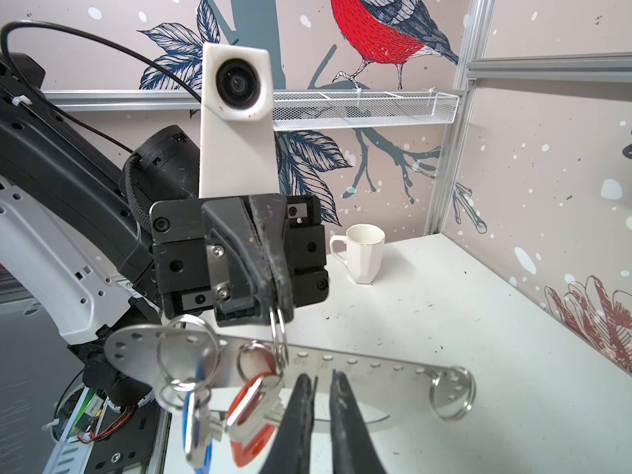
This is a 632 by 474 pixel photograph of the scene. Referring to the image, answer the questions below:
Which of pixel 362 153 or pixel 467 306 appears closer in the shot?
pixel 467 306

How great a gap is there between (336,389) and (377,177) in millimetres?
703

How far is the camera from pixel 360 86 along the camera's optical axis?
24.25 inches

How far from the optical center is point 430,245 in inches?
29.38

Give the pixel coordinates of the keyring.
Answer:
[472, 390]

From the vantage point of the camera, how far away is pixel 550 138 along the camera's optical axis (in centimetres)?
52.4

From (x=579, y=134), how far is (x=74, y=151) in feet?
2.449

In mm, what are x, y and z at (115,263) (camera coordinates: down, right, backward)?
(22, -178, -242)

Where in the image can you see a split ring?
(276, 332)

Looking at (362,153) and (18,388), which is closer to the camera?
(18,388)

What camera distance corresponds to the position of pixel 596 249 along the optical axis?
478 millimetres

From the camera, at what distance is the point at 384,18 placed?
566 millimetres

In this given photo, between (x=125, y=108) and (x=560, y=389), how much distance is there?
85.2cm

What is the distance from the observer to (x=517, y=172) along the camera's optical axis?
0.595 m

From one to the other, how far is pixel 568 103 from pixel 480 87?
8.19 inches

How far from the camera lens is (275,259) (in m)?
0.102

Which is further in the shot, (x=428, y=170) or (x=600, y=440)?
(x=428, y=170)

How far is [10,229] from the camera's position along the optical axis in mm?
265

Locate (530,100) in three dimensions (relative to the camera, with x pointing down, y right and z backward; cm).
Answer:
(-26.9, 45.3, -54.7)
